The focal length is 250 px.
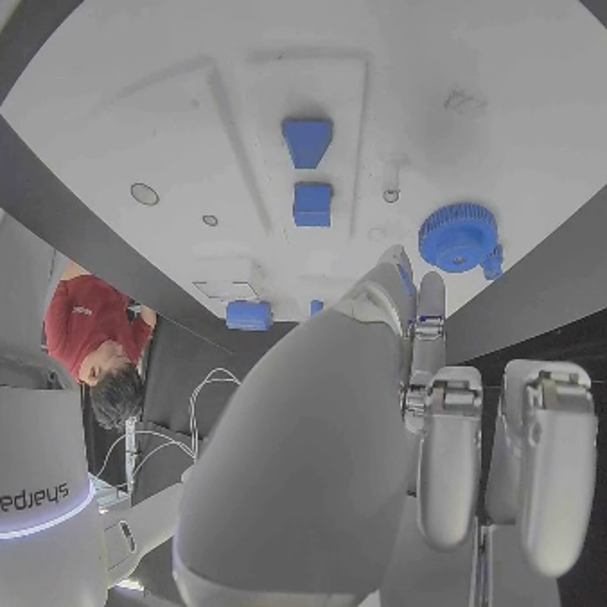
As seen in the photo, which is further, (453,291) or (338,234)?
(453,291)

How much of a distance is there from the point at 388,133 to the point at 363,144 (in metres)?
0.01

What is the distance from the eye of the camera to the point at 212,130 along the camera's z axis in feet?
0.37

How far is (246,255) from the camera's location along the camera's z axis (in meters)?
0.24

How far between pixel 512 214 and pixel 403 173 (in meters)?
0.09

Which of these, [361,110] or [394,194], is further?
[394,194]

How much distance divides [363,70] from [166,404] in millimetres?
1545

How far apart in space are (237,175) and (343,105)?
71 millimetres

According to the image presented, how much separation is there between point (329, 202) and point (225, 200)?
7.2cm

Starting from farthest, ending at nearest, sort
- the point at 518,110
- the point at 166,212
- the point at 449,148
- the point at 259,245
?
the point at 259,245 > the point at 166,212 > the point at 449,148 > the point at 518,110

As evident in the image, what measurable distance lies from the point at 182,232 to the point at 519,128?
24.1cm

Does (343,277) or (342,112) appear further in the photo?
(343,277)

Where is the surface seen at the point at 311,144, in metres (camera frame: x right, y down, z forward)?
(0.002, -0.057, 0.102)

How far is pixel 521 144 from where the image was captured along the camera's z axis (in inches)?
3.44

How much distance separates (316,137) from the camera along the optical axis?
10.3cm

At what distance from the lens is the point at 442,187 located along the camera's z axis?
0.13 metres

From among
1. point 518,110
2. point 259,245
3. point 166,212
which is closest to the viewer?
point 518,110

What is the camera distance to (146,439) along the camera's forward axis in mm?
1179

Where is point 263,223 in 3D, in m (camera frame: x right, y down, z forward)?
(-0.031, -0.048, 0.182)

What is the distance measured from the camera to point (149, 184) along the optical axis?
0.480 ft

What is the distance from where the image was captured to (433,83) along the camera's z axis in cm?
8.3

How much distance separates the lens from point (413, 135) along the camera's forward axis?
10.9cm

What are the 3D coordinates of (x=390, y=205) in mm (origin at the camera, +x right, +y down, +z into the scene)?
(58, -55, 157)
